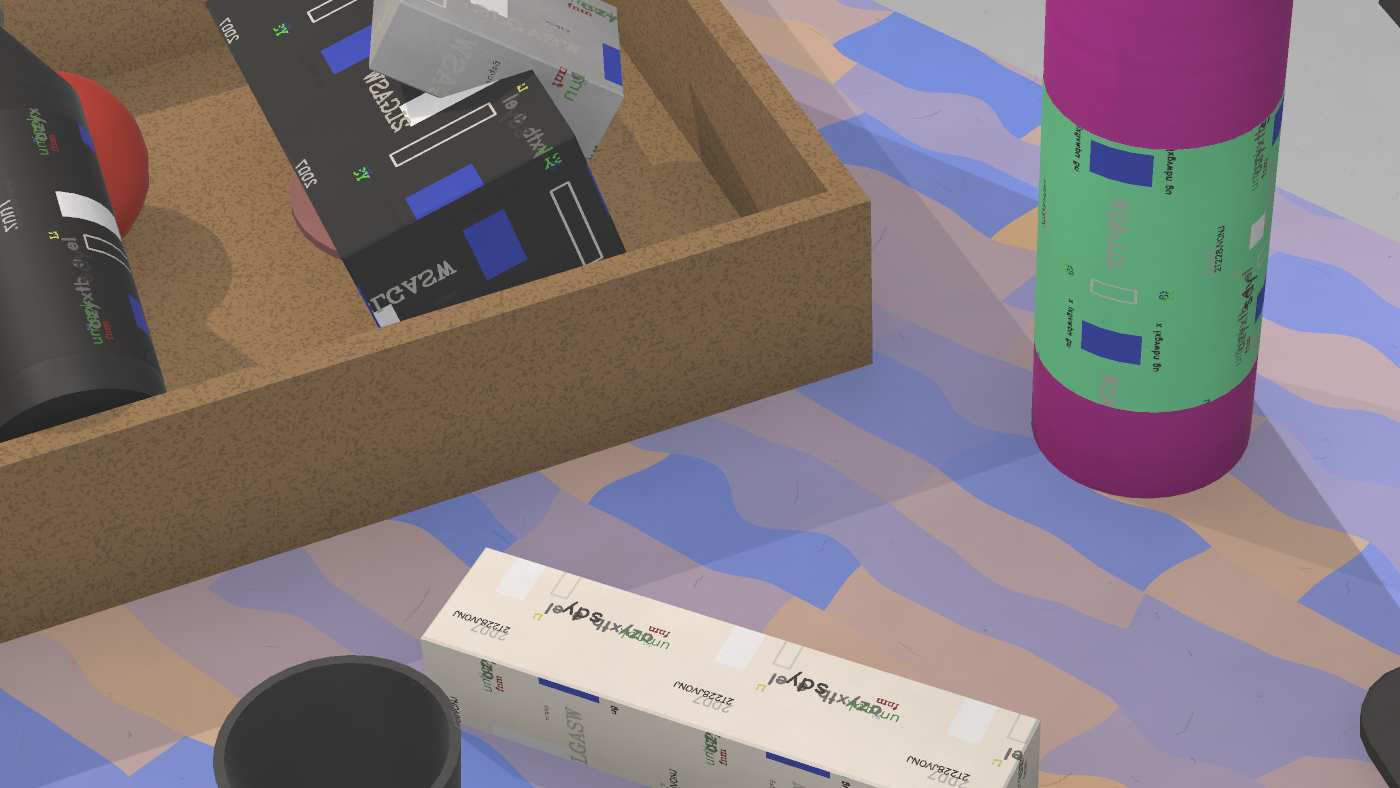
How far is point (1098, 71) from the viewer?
3.125 ft

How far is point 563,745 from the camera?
0.983 meters

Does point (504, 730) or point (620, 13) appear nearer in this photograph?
point (504, 730)

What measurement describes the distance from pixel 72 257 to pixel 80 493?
0.264 feet

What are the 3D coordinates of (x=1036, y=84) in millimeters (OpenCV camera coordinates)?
(133, -123, 1237)

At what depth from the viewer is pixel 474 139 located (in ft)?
3.587

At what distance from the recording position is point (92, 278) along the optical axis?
1031 mm

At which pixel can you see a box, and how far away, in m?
(506,48), 1.104 m

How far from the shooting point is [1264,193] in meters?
0.994

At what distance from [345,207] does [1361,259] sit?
0.372 meters

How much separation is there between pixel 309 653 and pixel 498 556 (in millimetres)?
75

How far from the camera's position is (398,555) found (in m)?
1.059

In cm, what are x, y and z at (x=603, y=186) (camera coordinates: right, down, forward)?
(-3.7, -8.0, 119.7)

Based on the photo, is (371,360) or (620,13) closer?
(371,360)

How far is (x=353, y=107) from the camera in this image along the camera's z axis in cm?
112.4

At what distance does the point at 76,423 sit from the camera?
1.004 m

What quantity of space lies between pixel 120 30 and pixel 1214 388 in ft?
1.576
